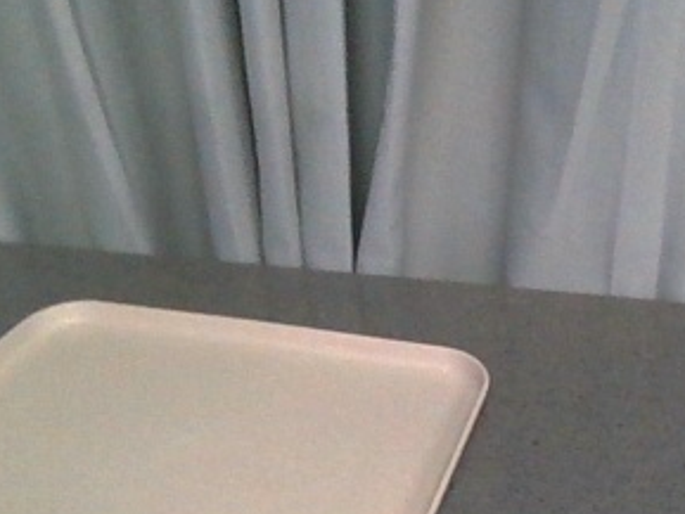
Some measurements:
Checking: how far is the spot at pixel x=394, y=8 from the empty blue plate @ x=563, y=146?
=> not in frame
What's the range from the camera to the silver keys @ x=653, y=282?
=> no silver keys in view
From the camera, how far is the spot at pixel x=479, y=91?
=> 61.7 cm
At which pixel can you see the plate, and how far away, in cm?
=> x=174, y=458, 51.6 cm
